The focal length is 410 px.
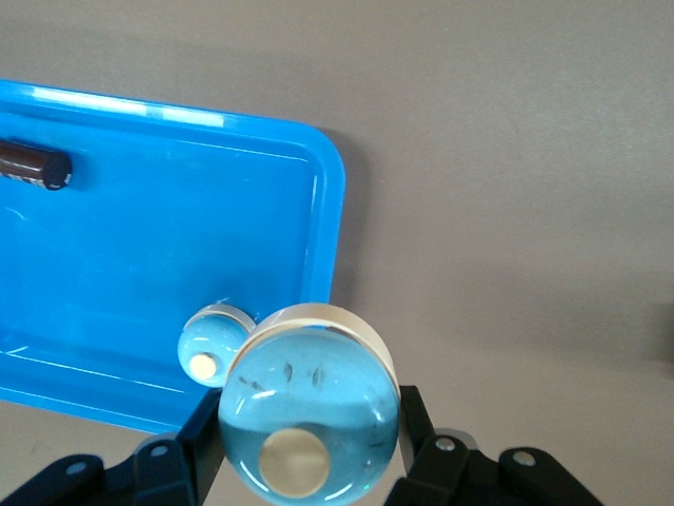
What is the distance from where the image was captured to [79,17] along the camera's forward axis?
0.286m

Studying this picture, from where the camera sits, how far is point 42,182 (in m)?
0.293

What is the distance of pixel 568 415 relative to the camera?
1.049ft

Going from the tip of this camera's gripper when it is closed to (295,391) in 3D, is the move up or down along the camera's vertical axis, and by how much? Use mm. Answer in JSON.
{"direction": "up", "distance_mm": 21}

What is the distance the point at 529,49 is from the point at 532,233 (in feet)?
0.394

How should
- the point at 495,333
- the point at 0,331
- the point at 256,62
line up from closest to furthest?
the point at 256,62 < the point at 495,333 < the point at 0,331

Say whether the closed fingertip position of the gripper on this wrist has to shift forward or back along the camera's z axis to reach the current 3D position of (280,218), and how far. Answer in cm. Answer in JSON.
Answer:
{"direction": "forward", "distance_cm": 13.9}

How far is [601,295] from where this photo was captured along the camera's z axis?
0.291m

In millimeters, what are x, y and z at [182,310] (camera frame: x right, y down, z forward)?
(-130, 46, 336)

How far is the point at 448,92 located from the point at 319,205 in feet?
0.371

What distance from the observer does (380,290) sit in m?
0.312

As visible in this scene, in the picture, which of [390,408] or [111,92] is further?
[111,92]

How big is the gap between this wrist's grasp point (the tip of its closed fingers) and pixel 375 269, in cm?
15.7

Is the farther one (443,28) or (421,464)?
(443,28)

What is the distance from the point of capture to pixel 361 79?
0.274m

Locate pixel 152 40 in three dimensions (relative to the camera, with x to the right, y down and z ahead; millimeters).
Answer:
(-132, -150, 284)

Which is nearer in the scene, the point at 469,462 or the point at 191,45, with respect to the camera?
the point at 469,462

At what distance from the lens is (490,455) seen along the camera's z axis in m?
0.338

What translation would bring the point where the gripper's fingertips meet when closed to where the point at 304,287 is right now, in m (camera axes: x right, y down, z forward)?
(-0.015, -0.035, 0.142)

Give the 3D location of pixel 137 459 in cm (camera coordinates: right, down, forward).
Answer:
(-5.4, 5.5, 10.8)

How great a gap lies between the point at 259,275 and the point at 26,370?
24.2 cm

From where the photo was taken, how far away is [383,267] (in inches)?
12.07

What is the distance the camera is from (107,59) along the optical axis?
0.957ft

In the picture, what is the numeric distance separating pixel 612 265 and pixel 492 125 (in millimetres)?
130

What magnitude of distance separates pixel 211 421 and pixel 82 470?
0.039m

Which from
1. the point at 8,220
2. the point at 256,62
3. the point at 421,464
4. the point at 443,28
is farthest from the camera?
the point at 8,220
